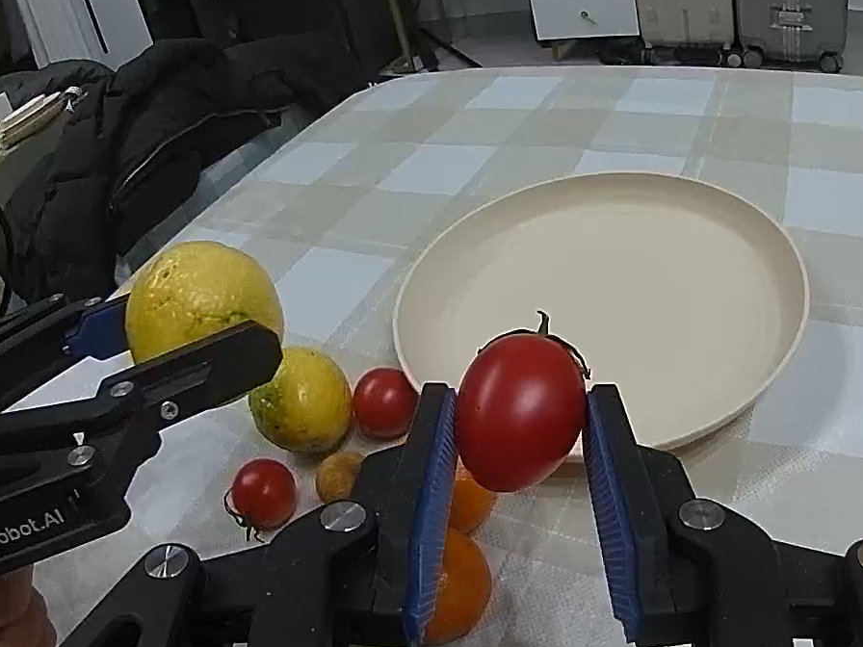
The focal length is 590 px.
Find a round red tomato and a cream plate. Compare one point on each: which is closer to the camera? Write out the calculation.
Round red tomato: pixel (519, 418), depth: about 10.5 cm
Cream plate: pixel (680, 287), depth: about 29.8 cm
Comparison: 10.5 < 29.8
Closer: round red tomato
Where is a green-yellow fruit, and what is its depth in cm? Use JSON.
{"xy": [193, 292], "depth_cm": 13.9}
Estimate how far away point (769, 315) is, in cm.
26.4
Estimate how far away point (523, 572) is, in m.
0.20
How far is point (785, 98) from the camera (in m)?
0.47
